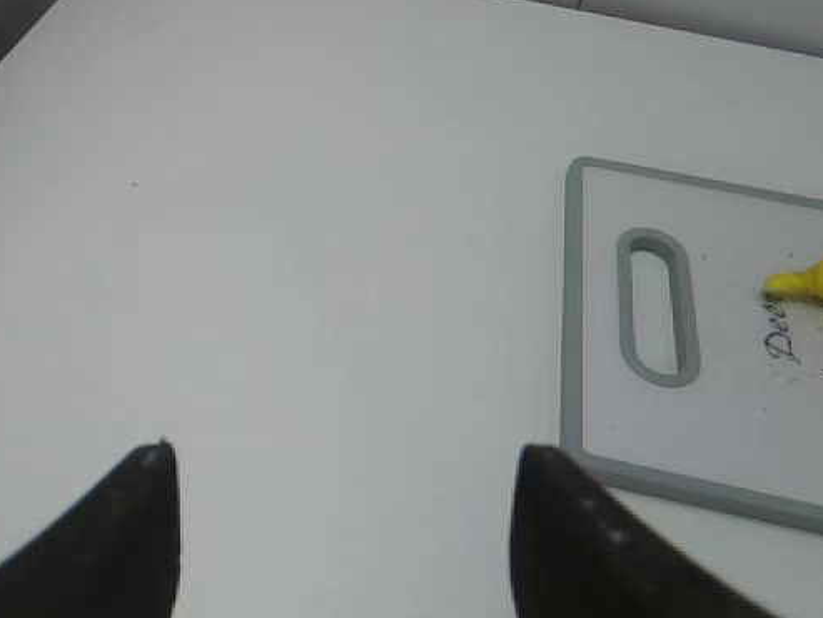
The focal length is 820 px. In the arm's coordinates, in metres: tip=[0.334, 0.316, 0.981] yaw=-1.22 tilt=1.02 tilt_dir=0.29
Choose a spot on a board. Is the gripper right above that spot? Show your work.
Board: at (735, 421)
Where the gripper would land: below the image
Gap right in the image: about 0.216 m
Gap up in the image: about 0.151 m
Image right, in the arm's axes = (cos(yaw), sin(yaw)) = (cos(-1.22), sin(-1.22)) = (0.344, -0.939)
Image up, in the arm's axes = (-sin(yaw), cos(yaw)) = (0.939, 0.344)
Move = gap right * image right + gap up * image up = 0.216 * (0.344, -0.939) + 0.151 * (0.939, 0.344) = (0.216, -0.151) m
Goal = tip + move = (0.334, 0.316) + (0.216, -0.151) = (0.550, 0.165) m
Length of the move = sqrt(0.216^2 + (-0.151)^2) = 0.264 m
Lined up (within 0.02 m)? 0.264 >= 0.02, so no
